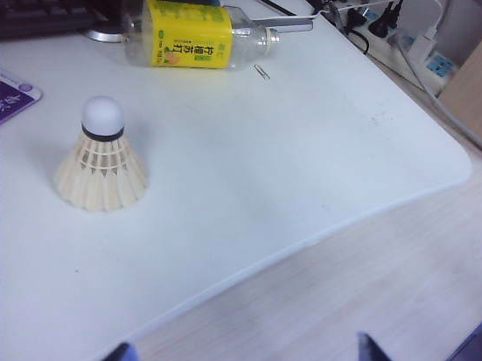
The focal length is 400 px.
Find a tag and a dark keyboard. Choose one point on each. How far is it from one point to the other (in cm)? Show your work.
Tag: at (192, 34), depth ≈ 40.8 cm
Dark keyboard: at (33, 6), depth ≈ 38.6 cm
Gap in the image plane ≈ 15.2 cm
Depth gap = 40.8 − 38.6 = 2.2 cm
Straight-line distance = √(gap in the image plane² + depth gap²) = √(15.2² + 2.2²) = 15.4 cm
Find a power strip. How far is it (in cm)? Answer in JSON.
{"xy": [437, 69], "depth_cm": 70.4}
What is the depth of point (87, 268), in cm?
27.6
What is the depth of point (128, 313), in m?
0.267
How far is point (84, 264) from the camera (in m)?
0.278
